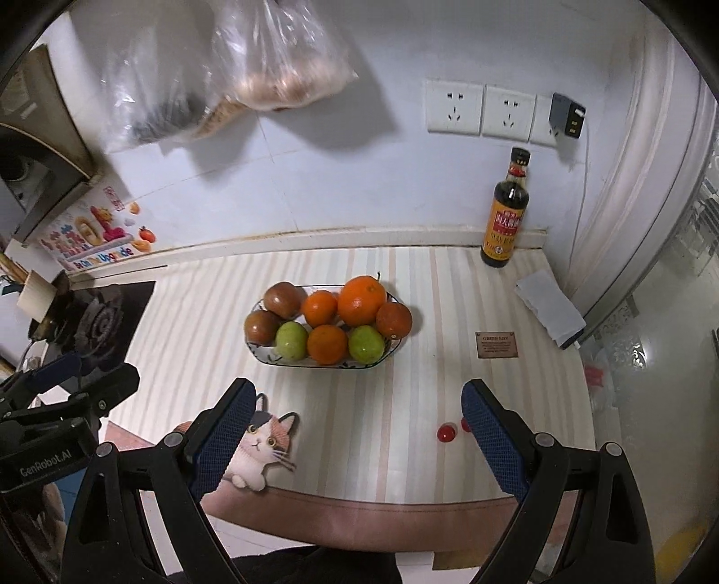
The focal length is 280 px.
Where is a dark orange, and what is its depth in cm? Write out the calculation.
Location: (328, 341)
Opposite edges: (307, 345), (347, 345)
Apparent span = 347 − 307 = 40 px
True span ≈ 6.0 cm
Distance from the camera = focal length × true span / apparent span = 280 × 6.0 / 40 = 42.0 cm
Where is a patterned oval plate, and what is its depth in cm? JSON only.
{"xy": [265, 356], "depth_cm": 44.2}
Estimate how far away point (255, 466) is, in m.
0.356
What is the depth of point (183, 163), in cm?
41.0
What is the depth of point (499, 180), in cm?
41.6
